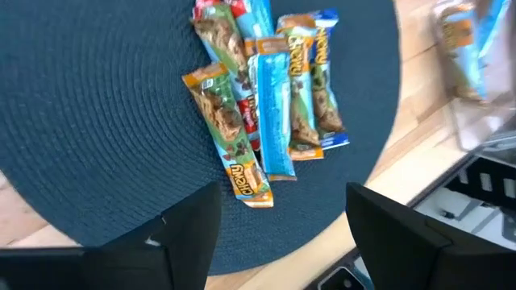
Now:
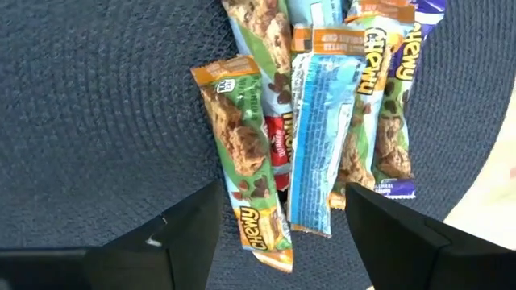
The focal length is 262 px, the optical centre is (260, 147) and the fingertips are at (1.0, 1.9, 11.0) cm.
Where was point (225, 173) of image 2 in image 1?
[215, 144]
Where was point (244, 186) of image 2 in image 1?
[230, 149]
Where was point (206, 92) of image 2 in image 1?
[195, 90]
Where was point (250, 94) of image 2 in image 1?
[224, 86]
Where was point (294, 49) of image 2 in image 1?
[247, 54]
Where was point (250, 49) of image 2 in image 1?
[219, 58]
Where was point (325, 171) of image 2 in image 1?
[281, 129]
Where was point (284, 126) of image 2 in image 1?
[249, 105]
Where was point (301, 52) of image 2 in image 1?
[251, 55]
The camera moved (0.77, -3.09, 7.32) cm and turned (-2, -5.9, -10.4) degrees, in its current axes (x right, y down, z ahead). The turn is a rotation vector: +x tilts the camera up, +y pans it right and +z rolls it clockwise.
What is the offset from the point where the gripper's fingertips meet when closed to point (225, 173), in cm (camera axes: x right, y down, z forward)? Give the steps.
Match in image 1: (215, 144)
Lens distortion: small
Without the rotation = (215, 144) rotated by (2, 5.9, 10.4) degrees = (244, 129)
Parallax in y = 129 - 173 = -44 px
Pixels from centre = 129 - 147 = -18 px
Depth = (focal length * move down - pixels from centre * move ahead) / parallax = (262 * (-3.09) - (-18) * 7.32) / (-44) = (-809.58 - (-131.76)) / (-44) = -677.82 / (-44) = 15.4 cm
Right of the camera = (x - centre x) * depth / focal length = (225 - 260) * 15.4 / 262 = -2.1 cm
Down from the camera = (y - centre y) * depth / focal length = (173 - 147) * 15.4 / 262 = 1.5 cm
From the fingertips = (right, down, depth) - fingertips = (-2.1, 1.5, 15.4) - (1.0, 1.9, 11.0) = (-3.1, -0.4, 4.4) cm
Is that point where the fingertips would close? no
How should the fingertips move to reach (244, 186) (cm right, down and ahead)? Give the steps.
Match in image 1: (230, 149)
Lens distortion: small
Without the rotation = (230, 149) rotated by (2, 5.9, 10.4) degrees = (258, 137)
Parallax in y = 137 - 186 = -49 px
Pixels from centre = 137 - 147 = -10 px
Depth = (focal length * move down - pixels from centre * move ahead) / parallax = (262 * (-3.09) - (-10) * 7.32) / (-49) = (-809.58 - (-73.2)) / (-49) = -736.38 / (-49) = 15.0 cm
Right of the camera = (x - centre x) * depth / focal length = (244 - 260) * 15.0 / 262 = -0.9 cm
Down from the camera = (y - centre y) * depth / focal length = (186 - 147) * 15.0 / 262 = 2.2 cm
From the fingertips = (right, down, depth) - fingertips = (-0.9, 2.2, 15.0) - (1.0, 1.9, 11.0) = (-1.9, 0.3, 4.0) cm
Is that point where the fingertips would close? no
